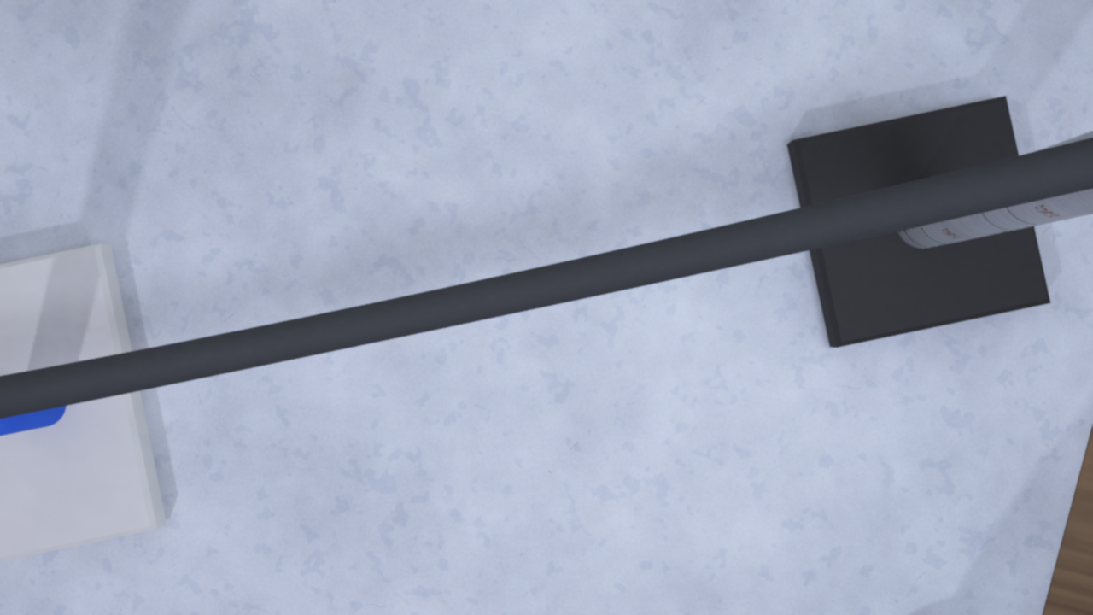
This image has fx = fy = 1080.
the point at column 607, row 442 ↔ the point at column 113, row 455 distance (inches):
8.2
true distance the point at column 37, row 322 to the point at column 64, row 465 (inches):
2.4
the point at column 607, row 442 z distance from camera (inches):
18.2
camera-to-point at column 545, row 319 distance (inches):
18.3
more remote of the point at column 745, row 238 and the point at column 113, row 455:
point at column 113, row 455
